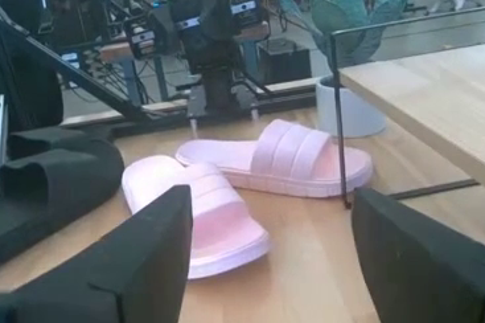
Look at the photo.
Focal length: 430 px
For a 10 centimeters opening, is the strap seen at x=292, y=144 narrow enough? -> yes
How far is the strap seen at x=292, y=144 located from the black slide seen at x=60, y=182, in cm? -> about 27.3 centimeters
Which lies at a shorter distance from the camera: the pink slide seen at x=230, y=240 or the strap seen at x=292, y=144? -> the pink slide
